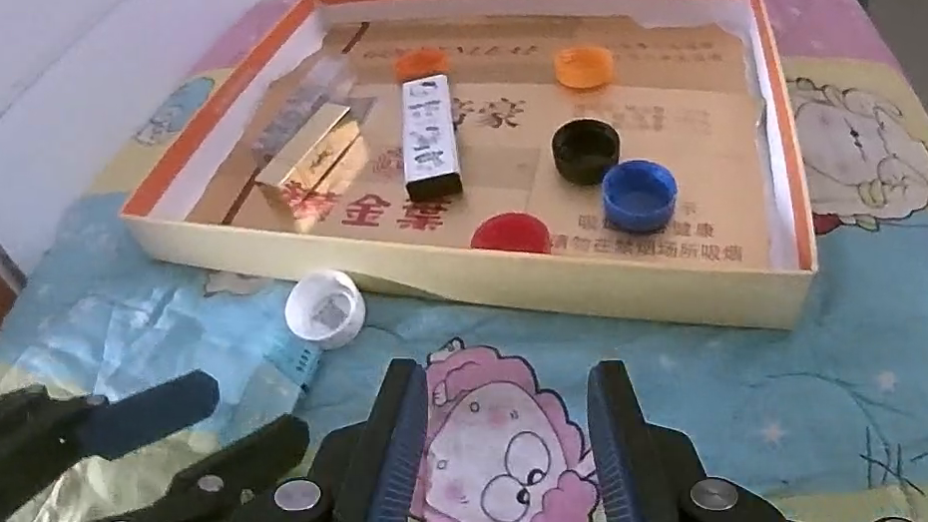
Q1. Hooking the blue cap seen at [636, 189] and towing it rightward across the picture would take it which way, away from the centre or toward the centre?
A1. away from the centre

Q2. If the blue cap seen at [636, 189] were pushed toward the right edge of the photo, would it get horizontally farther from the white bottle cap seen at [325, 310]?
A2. yes

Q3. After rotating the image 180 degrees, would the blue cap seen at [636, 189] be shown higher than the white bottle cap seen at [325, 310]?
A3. no

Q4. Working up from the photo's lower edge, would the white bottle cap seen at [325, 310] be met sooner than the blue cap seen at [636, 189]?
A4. yes

